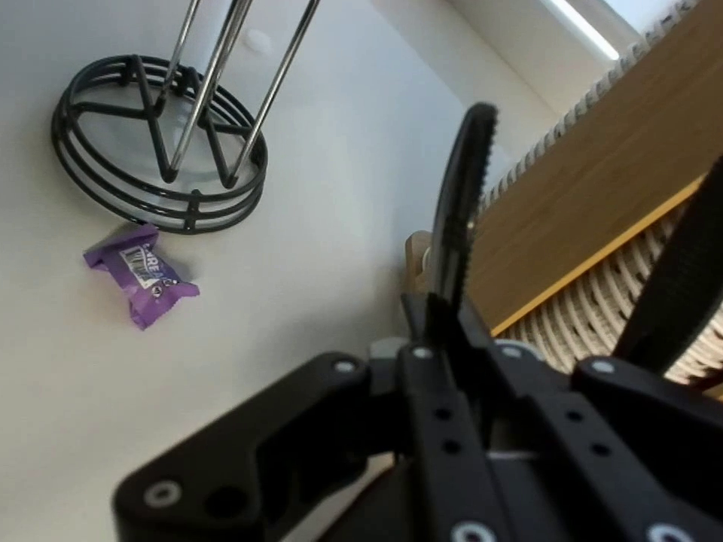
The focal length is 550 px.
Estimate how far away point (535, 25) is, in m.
0.941
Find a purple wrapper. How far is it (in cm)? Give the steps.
Pixel: (122, 257)
Edges: (114, 236), (167, 311)
Size in pixels = √((167 − 114)² + (311 − 236)²) = 92 px
Real size ≈ 6.3 cm
Distance from the camera = focal length × real size ÷ size in pixels = 550 × 6.3 ÷ 92 = 37.7 cm
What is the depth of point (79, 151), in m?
0.407
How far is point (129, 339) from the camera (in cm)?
34.5
